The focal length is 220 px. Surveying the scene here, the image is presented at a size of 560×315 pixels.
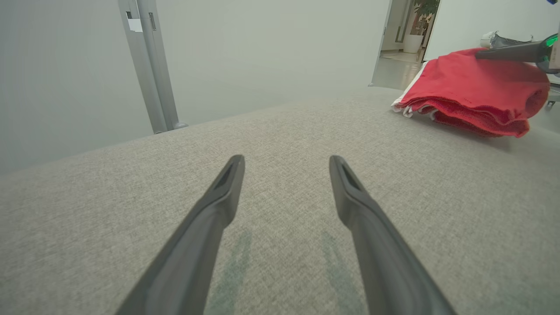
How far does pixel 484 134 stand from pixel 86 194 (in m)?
0.433

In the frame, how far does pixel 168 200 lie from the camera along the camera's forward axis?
0.148 metres

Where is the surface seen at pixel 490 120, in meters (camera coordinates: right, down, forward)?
(0.250, -0.036, 0.245)

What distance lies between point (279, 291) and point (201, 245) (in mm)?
58

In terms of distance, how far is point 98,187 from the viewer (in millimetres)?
160

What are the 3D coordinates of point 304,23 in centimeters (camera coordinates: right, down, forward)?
(8.0, -42.8, 71.3)

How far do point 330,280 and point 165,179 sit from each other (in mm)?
139

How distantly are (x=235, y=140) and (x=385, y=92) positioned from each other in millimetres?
374

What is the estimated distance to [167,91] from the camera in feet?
1.759

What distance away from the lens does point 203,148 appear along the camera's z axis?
0.217 metres

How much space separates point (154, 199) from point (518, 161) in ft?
1.181

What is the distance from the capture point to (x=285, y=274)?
0.107 metres

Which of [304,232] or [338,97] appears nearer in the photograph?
[304,232]

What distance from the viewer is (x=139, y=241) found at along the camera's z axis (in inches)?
4.69

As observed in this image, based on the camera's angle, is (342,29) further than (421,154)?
Yes

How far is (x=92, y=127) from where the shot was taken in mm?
455

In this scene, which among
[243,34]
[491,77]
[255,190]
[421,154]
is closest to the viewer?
[255,190]

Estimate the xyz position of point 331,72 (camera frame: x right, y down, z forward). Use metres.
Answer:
(0.216, -0.328, 0.896)

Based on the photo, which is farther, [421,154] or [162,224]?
[421,154]

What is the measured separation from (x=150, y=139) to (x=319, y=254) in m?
0.225

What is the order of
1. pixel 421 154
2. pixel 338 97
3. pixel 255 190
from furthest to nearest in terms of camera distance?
pixel 338 97 > pixel 421 154 > pixel 255 190

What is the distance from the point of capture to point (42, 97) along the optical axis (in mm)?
385

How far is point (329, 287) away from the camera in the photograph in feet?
0.337
